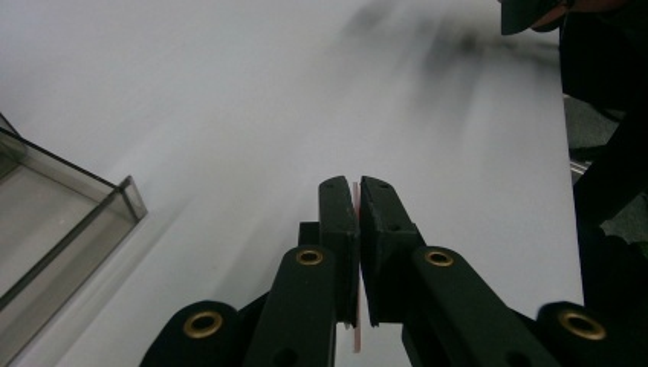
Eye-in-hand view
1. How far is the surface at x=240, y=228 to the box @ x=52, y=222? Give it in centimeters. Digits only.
8.3
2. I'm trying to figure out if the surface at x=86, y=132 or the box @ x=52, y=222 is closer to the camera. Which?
box @ x=52, y=222
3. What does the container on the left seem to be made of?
It seems to be made of clear plastic or acrylic.
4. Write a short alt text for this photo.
A black robot gripper points out over a white tabletop with a clear container at the left.
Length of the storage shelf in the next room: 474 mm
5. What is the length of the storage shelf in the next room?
474 mm
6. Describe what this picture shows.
A black gripper with brass-coloured rings at its joints is held over a mostly bare white table, with part of a see-through container on the left and dark shapes beyond the table's right edge.
